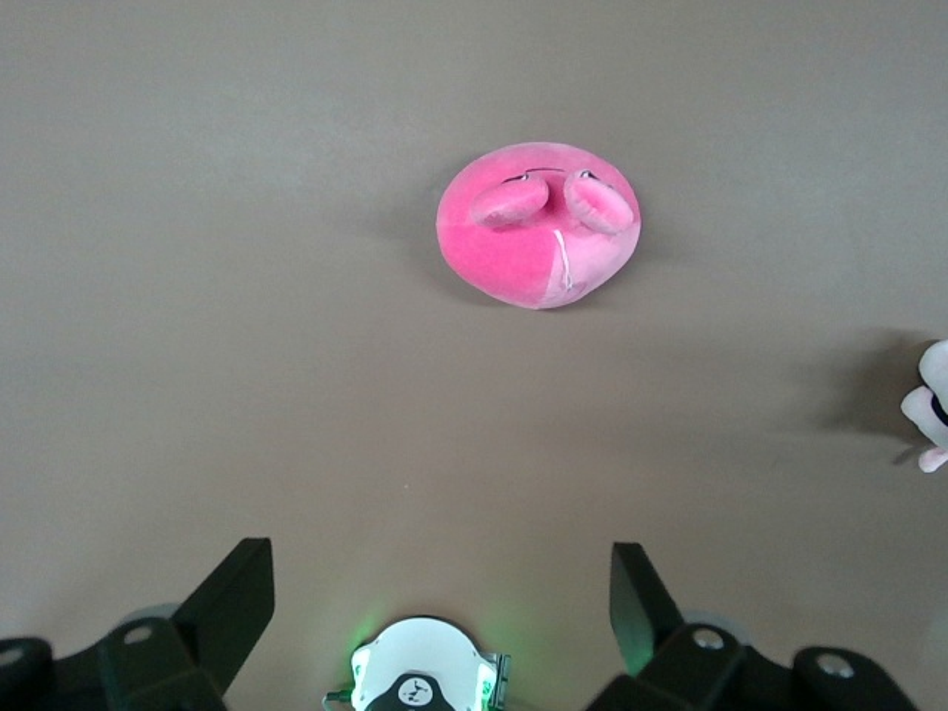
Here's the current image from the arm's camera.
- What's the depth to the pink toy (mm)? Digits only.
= 459
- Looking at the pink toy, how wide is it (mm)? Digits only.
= 163
